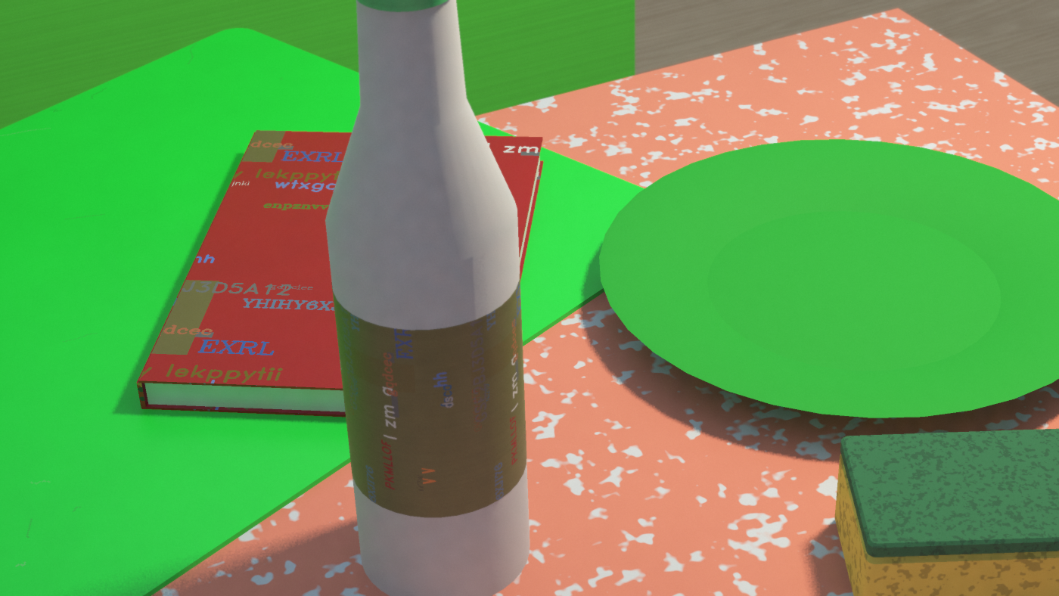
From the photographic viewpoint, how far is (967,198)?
0.811 m

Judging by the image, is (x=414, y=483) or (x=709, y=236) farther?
(x=709, y=236)

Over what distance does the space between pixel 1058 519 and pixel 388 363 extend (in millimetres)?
224

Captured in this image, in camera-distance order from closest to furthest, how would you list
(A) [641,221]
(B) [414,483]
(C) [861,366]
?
(B) [414,483]
(C) [861,366]
(A) [641,221]

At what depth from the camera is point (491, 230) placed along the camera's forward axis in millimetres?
553

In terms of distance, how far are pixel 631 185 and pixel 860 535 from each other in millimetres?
287

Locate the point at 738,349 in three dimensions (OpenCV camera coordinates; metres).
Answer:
(0.083, 0.021, 0.724)

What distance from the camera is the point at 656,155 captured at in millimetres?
879

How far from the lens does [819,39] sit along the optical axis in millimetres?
979

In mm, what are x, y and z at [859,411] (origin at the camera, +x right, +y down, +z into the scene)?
(123, 42, 678)

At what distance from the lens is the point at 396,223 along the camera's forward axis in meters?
0.543

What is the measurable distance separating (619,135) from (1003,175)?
0.187 m

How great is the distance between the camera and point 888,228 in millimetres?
806

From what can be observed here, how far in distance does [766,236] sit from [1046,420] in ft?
0.519

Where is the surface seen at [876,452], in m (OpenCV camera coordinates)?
(0.119, 0.053, 0.626)

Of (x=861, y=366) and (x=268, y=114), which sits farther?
(x=268, y=114)

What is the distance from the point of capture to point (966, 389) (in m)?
0.691

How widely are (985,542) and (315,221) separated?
1.129 feet

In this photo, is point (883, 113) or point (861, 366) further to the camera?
point (883, 113)

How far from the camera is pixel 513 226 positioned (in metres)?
0.563

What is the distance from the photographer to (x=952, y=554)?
0.589 m

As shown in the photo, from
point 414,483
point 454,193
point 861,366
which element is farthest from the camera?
point 861,366

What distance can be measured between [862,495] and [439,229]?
0.174 metres
